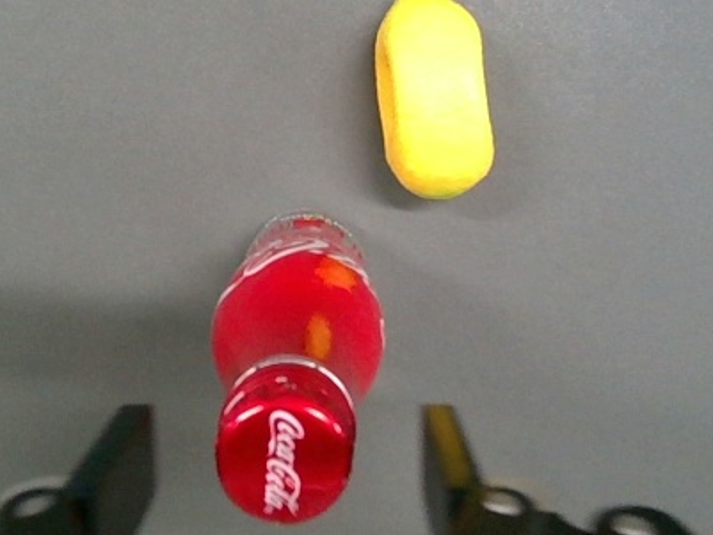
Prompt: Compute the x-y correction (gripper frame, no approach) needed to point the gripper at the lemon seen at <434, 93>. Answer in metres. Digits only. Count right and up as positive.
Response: [0.05, 0.08]

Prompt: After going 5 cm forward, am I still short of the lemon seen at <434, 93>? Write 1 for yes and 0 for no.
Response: 1

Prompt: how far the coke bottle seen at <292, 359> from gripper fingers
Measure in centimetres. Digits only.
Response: 2

